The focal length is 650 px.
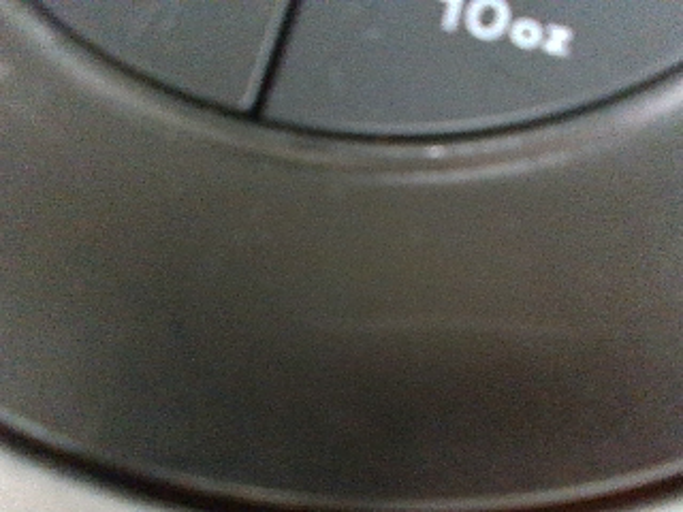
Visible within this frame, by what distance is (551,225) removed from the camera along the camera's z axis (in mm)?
41

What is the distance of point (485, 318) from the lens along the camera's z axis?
0.128 ft

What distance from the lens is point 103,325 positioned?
3.9cm

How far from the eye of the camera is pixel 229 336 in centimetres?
3.9

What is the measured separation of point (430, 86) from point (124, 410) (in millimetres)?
27

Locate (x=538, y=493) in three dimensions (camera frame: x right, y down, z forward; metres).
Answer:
(0.010, 0.013, 0.036)

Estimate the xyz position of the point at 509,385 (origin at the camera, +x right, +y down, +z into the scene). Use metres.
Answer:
(0.009, 0.008, 0.038)

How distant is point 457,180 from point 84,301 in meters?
0.024

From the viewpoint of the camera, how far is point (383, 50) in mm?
43

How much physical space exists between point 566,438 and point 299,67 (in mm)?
28

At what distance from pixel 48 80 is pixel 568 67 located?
3.4cm

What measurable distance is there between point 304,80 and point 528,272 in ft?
0.062

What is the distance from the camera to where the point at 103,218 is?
0.041 metres

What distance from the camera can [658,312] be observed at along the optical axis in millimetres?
39

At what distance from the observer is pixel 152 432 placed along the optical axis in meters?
0.037

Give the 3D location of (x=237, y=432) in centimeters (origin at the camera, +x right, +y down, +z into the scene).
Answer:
(-0.6, 1.0, 3.7)

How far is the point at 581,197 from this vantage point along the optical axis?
4.1cm
